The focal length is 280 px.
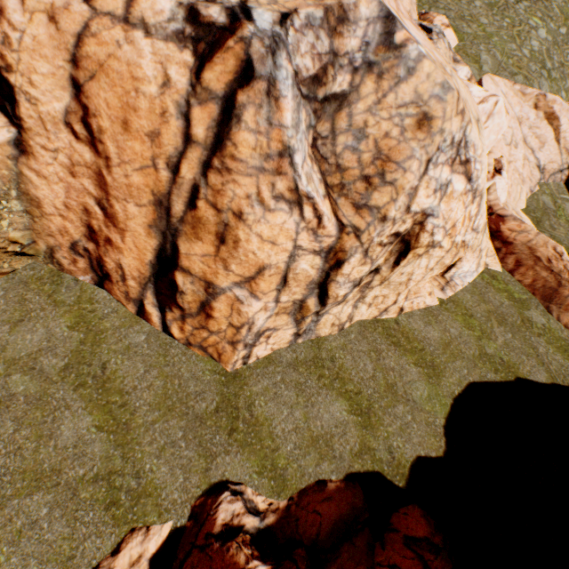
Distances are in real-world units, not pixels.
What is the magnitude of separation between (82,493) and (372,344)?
890cm

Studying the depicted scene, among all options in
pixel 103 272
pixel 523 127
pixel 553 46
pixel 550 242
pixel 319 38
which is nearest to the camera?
pixel 319 38

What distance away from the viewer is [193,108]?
20.2ft

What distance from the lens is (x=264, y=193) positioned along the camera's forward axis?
21.2 feet

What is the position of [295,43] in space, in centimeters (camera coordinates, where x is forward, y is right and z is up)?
(586, 23, 497)

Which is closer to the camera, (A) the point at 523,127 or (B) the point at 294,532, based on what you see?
(B) the point at 294,532

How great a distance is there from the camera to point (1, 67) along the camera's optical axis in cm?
630

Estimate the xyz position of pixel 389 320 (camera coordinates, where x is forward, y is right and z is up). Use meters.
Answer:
(10.60, 3.93, -1.34)

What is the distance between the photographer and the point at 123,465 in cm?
702

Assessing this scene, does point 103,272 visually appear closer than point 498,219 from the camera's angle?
Yes

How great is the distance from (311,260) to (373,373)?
4651 millimetres

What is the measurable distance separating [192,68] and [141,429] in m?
8.66

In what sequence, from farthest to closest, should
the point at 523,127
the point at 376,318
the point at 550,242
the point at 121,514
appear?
1. the point at 523,127
2. the point at 550,242
3. the point at 376,318
4. the point at 121,514

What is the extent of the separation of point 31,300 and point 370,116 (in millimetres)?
10630

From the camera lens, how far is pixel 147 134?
6.39 meters

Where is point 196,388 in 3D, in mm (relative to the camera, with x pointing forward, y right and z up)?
(8219, -2530, -2992)

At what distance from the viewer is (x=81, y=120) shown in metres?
6.64

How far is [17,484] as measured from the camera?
646cm

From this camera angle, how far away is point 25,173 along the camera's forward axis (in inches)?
291

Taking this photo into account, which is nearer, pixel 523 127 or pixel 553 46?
pixel 523 127

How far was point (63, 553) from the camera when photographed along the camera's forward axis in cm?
607

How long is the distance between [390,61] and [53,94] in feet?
25.1

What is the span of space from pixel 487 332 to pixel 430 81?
936 cm
